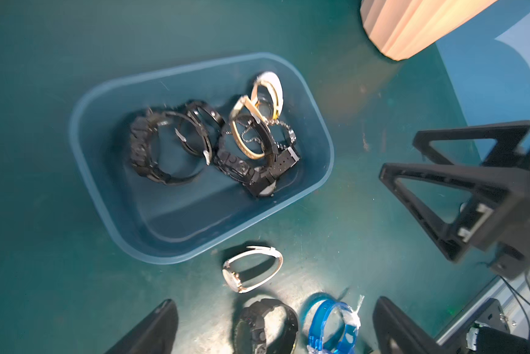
Along the image's vertical axis, the black-strapped watch at pixel 251,321 is displaced from the blue-grey storage box at pixel 163,222 in this direction: down.
direction to move the blue-grey storage box at pixel 163,222 to reach the black-strapped watch at pixel 251,321, left or right: right
To line up with the pale-strapped watch at pixel 230,276, the gripper should sidestep left.
